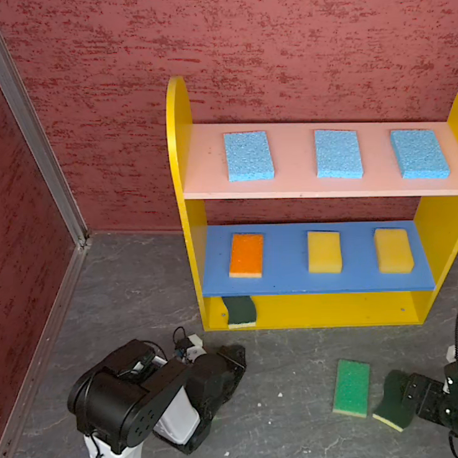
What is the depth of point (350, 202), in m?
1.185
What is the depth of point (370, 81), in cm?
92.4
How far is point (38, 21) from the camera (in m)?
0.852
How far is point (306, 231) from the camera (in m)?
1.009
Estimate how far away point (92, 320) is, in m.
1.069
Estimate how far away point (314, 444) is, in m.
0.881
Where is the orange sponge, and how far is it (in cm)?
(247, 250), 98.5 cm
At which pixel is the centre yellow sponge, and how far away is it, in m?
(393, 248), 0.984 m
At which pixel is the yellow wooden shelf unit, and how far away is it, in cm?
(320, 224), 103.1 cm
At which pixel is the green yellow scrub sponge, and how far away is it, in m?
(352, 396), 0.926 m
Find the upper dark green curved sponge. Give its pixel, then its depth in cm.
(396, 409), 91.7 cm
